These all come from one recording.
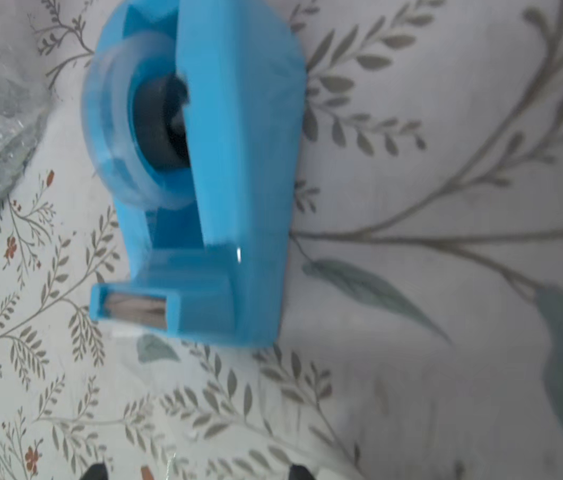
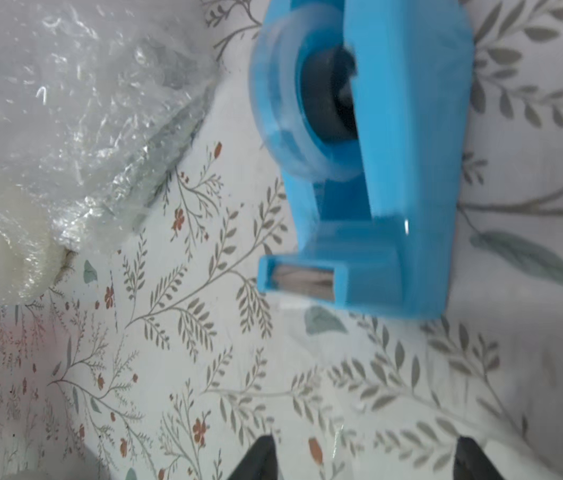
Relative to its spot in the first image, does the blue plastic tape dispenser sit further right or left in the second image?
right
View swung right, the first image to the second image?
no
